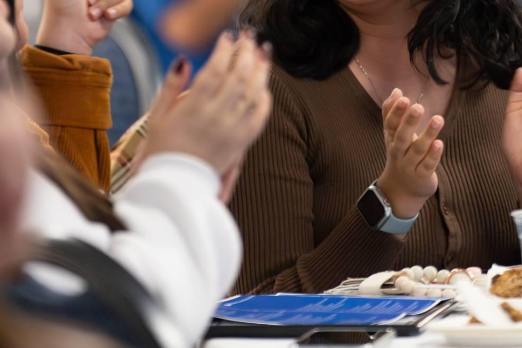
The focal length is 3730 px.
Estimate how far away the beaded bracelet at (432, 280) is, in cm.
415.1
